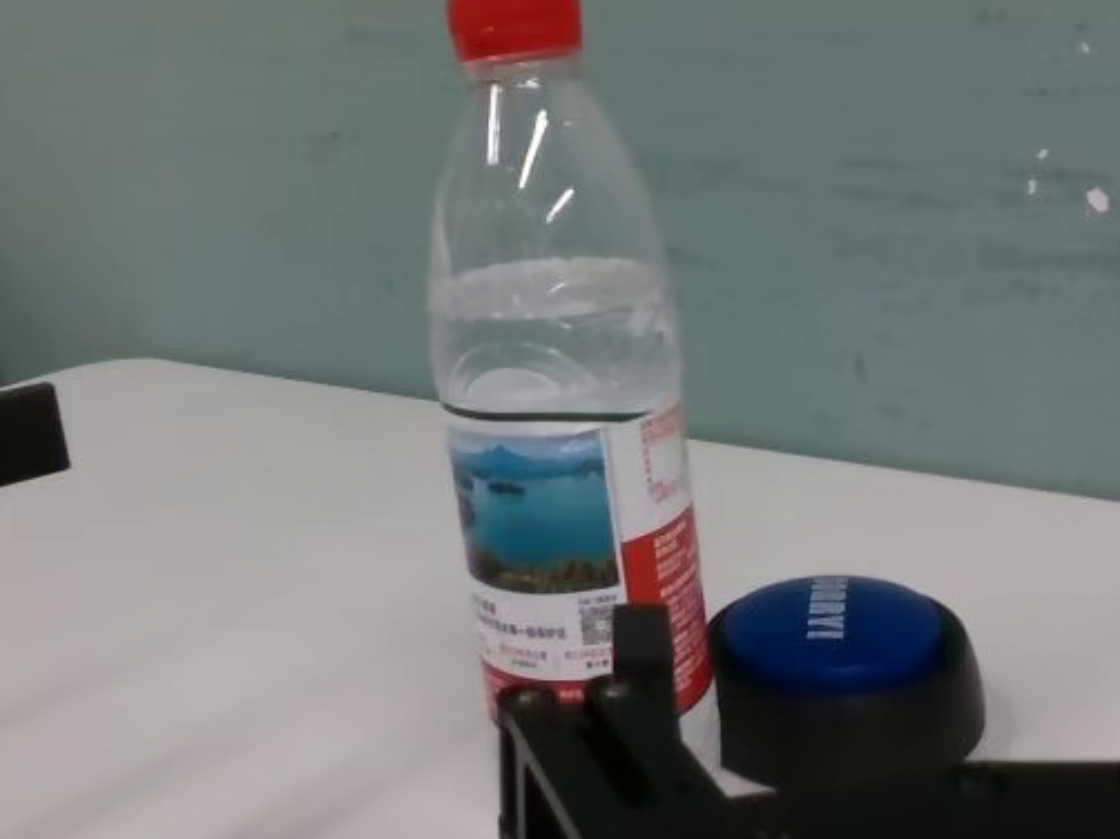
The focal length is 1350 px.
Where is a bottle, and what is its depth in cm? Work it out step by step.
Pixel: (554, 351)
Edges: (436, 381), (679, 351)
Apparent size = sqrt((679 - 436)**2 + (381 - 351)**2) = 245 px
Actual size ~ 6.1 cm
Depth = focal length * actual size / apparent size = 1350 * 6.1 / 245 = 33.6 cm
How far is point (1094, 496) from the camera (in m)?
0.568
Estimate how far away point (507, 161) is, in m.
0.321
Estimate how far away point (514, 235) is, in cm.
32.0
